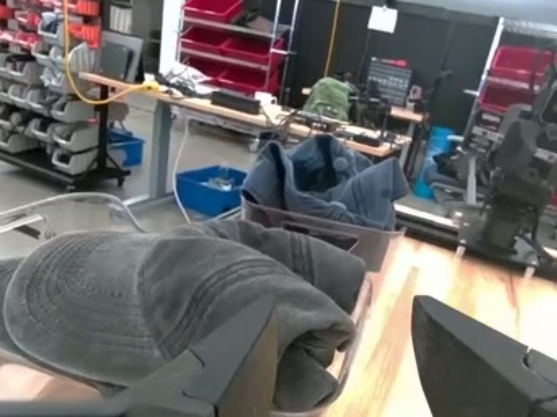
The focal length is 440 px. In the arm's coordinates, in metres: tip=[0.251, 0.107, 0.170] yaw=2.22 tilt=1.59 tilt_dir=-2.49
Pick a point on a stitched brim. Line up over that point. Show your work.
Stitched brim: pixel (79, 325)
Where the gripper would land: below the image
Error right in the image ≈ -0.111 m
Error up in the image ≈ 0.095 m
Image right, in the arm's axes = (cos(yaw), sin(yaw)) = (cos(2.22), sin(2.22)) = (-0.605, 0.797)
Image up, in the arm's axes = (-sin(yaw), cos(yaw)) = (-0.797, -0.605)
Move = error right × image right + error up × image up = -0.111 × (-0.605, 0.797) + 0.095 × (-0.797, -0.605) = (-0.009, -0.146) m
Goal = tip + move = (0.251, 0.107) + (-0.009, -0.146) = (0.242, -0.039) m
Distance to move = √((-0.009)² + (-0.146)²) = 0.146 m
Already lined up (within 0.02 m)? 0.146 ≥ 0.02, so no
